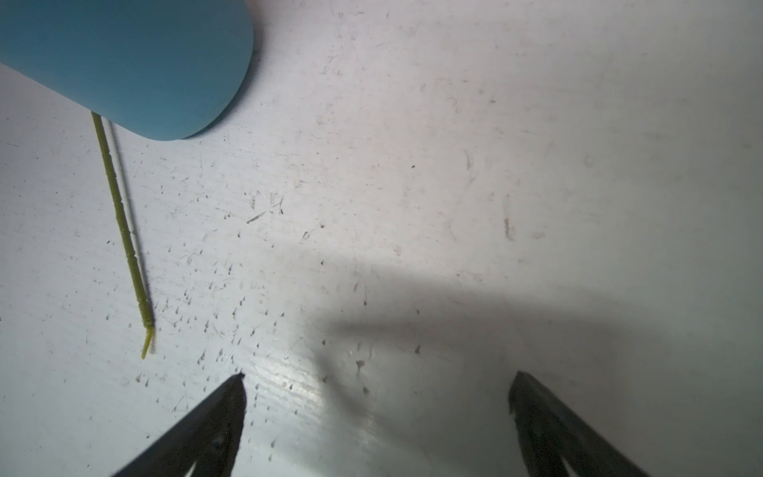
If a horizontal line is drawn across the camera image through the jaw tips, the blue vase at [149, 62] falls above it.
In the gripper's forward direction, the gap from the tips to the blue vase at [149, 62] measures 7.6 cm.
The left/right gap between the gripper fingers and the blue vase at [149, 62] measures 9.9 cm left.
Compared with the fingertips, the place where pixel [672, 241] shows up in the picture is higher.
